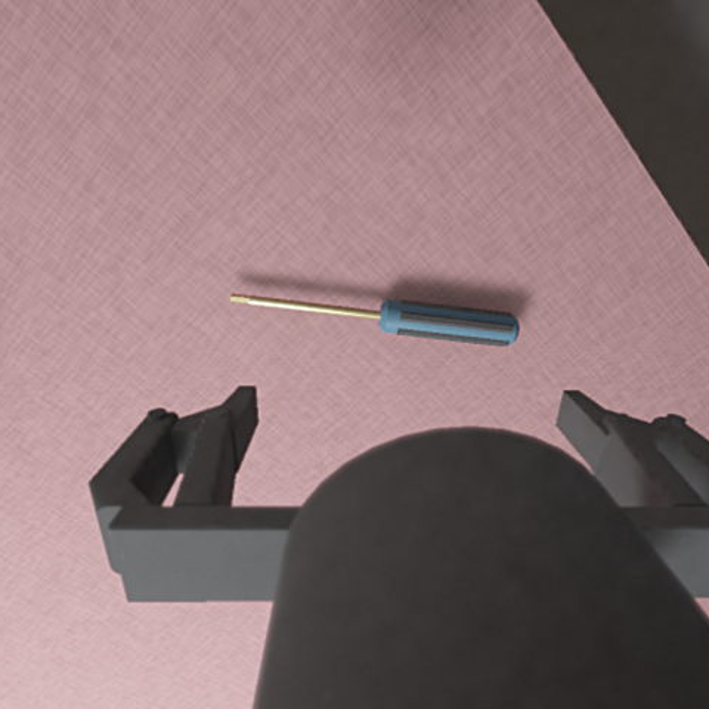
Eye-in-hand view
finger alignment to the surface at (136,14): Left: 4.4 inches / up: 5.3 inches
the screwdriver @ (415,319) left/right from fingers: Right: 0.6 inches
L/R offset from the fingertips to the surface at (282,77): Left: 2.0 inches
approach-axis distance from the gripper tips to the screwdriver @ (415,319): 3.8 inches
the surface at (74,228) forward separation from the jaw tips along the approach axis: 4.6 inches
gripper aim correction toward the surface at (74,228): Left: 6.4 inches / up: 1.7 inches
